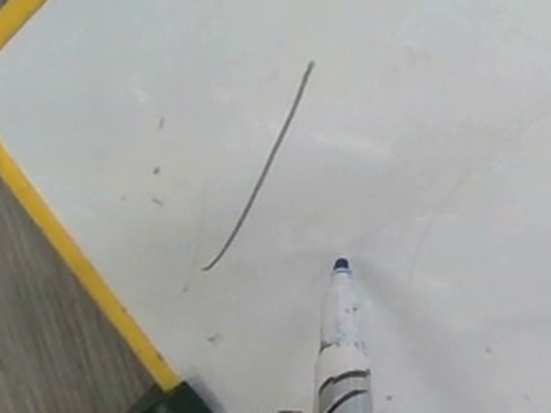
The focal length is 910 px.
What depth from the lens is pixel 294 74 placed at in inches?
7.74

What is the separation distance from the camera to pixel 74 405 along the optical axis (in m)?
0.253

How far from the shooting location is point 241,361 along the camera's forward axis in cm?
23.0

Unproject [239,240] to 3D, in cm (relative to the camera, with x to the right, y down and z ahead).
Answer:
(-0.8, 0.8, 21.8)

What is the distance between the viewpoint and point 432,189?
189mm

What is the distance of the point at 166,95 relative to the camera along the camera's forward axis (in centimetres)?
21.5

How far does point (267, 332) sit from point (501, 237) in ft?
0.218

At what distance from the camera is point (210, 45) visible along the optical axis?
0.205 metres

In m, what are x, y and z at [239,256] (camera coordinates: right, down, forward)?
(-0.008, 0.012, 0.220)

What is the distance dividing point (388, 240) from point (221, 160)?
0.044 meters

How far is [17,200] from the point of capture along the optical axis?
0.259 m

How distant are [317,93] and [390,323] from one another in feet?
0.177

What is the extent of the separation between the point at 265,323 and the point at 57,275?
0.068m

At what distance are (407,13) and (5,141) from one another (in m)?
0.116

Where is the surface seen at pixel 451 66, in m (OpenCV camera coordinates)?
(0.035, -0.027, 0.179)

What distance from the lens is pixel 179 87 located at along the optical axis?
213mm

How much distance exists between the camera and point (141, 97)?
0.219 m
